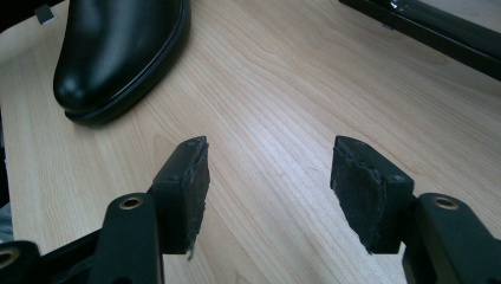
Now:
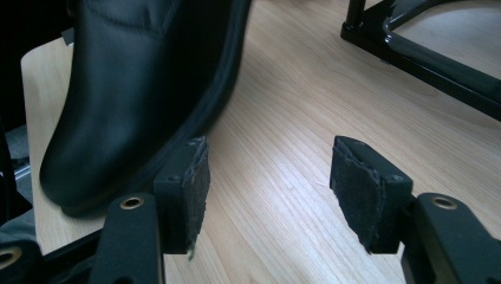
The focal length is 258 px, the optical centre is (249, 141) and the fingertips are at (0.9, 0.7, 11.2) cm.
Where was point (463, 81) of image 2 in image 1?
[478, 44]
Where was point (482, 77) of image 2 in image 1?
[499, 39]
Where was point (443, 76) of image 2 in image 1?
[455, 40]
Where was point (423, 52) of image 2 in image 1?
[432, 13]
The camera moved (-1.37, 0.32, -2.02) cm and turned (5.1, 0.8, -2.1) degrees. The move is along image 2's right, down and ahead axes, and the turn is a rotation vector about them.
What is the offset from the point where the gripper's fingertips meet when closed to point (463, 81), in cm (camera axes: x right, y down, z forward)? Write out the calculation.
Same point in image 1: (478, 44)
Lens distortion: small
Without the rotation = (478, 44) rotated by (-5.1, -0.8, 2.1) degrees = (468, 78)
Parallax in x = 468 - 463 = 5 px, too small to triangulate
Estimated depth ~ 22.0 cm
Right of the camera ~ 18.5 cm
Down from the camera ~ -5.2 cm
Offset = (right, down, depth) - fingertips = (18.5, -5.2, 22.0) - (0.9, 0.7, 11.2) = (17.6, -5.9, 10.8) cm
Would the fingertips close on that exact spot? no
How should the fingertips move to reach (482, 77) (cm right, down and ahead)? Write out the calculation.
Same point in image 1: (499, 39)
Lens distortion: small
Without the rotation = (499, 39) rotated by (-5.1, -0.8, 2.1) degrees = (488, 75)
Parallax in x = 488 - 482 = 6 px, too small to triangulate
Estimated depth ~ 21.9 cm
Right of the camera ~ 20.0 cm
Down from the camera ~ -5.5 cm
Offset = (right, down, depth) - fingertips = (20.0, -5.5, 21.9) - (0.9, 0.7, 11.2) = (19.1, -6.2, 10.7) cm
Would the fingertips close on that exact spot? no
